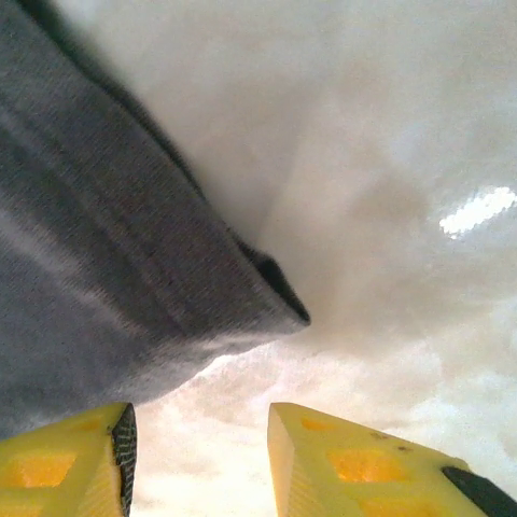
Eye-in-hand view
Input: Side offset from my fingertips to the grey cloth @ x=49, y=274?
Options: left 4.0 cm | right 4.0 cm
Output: left 4.0 cm
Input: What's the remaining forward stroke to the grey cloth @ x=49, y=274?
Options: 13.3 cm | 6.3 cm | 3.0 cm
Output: 3.0 cm
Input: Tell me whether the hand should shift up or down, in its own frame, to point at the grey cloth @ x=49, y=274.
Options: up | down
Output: up
